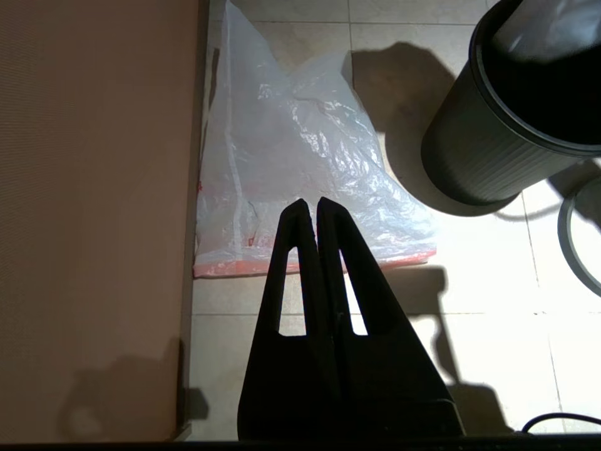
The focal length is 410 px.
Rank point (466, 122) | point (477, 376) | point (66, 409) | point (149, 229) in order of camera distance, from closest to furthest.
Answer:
point (66, 409), point (149, 229), point (466, 122), point (477, 376)

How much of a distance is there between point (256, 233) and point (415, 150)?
36.7 cm

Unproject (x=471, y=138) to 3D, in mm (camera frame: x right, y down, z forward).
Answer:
(240, -124, 606)

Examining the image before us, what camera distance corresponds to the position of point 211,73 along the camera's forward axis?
81.2 centimetres

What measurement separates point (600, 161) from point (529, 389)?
1.490ft

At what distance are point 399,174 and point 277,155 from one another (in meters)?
0.27

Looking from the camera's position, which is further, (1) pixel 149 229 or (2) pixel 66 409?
(1) pixel 149 229

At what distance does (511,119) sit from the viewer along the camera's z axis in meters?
0.51

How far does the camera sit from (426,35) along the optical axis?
3.067ft

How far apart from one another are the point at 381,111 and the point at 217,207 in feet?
1.30

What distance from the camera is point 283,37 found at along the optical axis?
0.90 meters

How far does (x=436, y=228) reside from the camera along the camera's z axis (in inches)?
27.37

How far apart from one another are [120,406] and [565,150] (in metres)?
0.56

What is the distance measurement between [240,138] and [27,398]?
0.50 m

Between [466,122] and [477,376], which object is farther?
[477,376]

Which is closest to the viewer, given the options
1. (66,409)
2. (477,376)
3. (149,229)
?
(66,409)

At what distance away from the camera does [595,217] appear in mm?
793

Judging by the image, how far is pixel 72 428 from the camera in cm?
30.1

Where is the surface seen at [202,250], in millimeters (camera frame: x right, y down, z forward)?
(-164, 42, 677)

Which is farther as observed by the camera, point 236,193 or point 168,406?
point 236,193

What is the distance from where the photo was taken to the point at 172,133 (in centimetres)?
57.2

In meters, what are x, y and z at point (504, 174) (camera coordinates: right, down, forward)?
(0.299, -0.075, 0.630)

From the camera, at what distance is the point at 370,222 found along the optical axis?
2.256 ft
